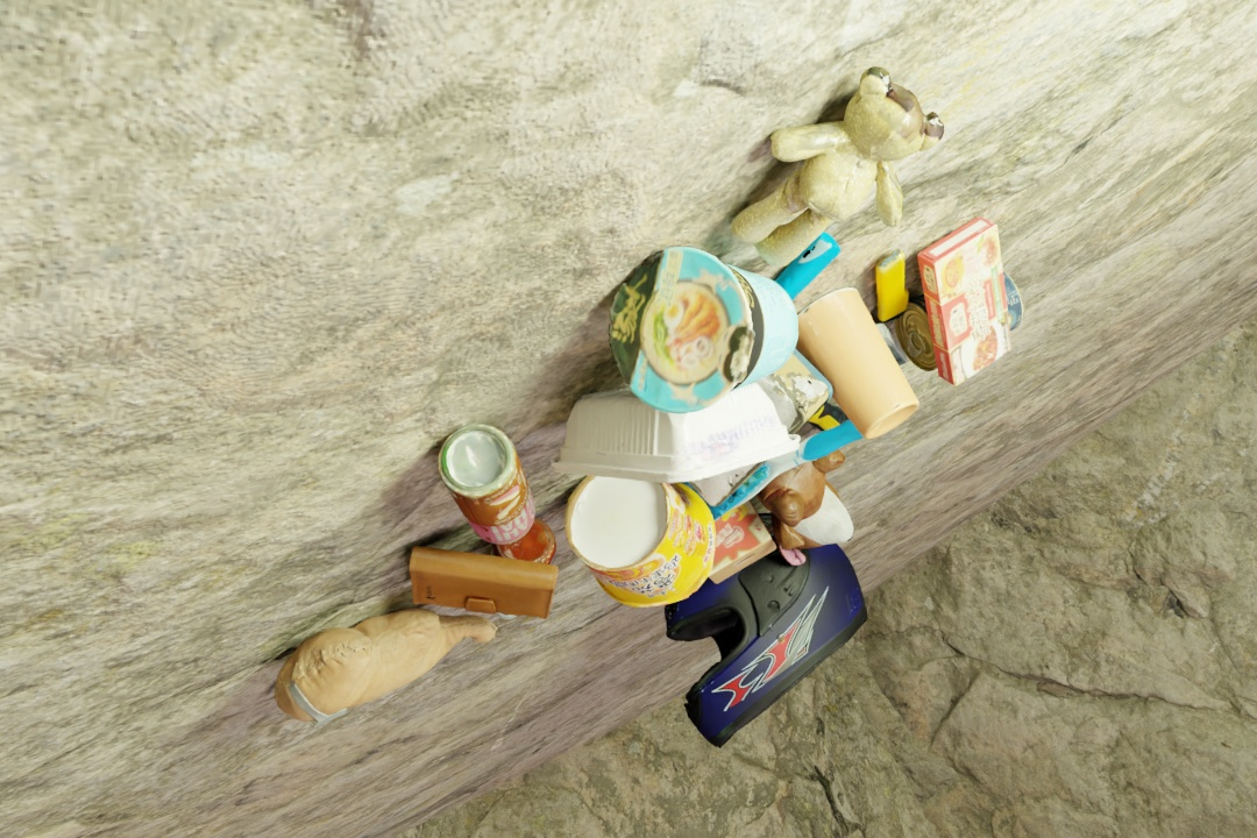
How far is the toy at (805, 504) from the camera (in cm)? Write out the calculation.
Edges: (755, 499), (844, 461)
Physical span: about 12.0 cm
Apparent span = sqrt((844 - 755)^2 + (499 - 461)^2) = 97 px
Focal length: about 1070 px
Depth = focal length * physical span / apparent span = 1070 * 12.0 / 97 = 132.4 cm
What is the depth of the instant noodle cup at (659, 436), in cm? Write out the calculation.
Edges: (559, 452), (797, 441)
Physical span: about 18.7 cm
Apparent span = sqrt((797 - 559)^2 + (452 - 441)^2) = 238 px
Depth = focal length * physical span / apparent span = 1070 * 18.7 / 238 = 84.1 cm
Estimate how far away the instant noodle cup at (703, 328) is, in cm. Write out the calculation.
Edges: (609, 328), (798, 328)
Physical span: about 13.4 cm
Apparent span = 798 - 609 = 189 px
Depth = focal length * physical span / apparent span = 1070 * 13.4 / 189 = 75.9 cm
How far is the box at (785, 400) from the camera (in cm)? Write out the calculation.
Edges: (812, 364), (712, 506)
Physical span: about 15.9 cm
Apparent span = sqrt((812 - 712)^2 + (506 - 364)^2) = 174 px
Depth = focal length * physical span / apparent span = 1070 * 15.9 / 174 = 97.8 cm
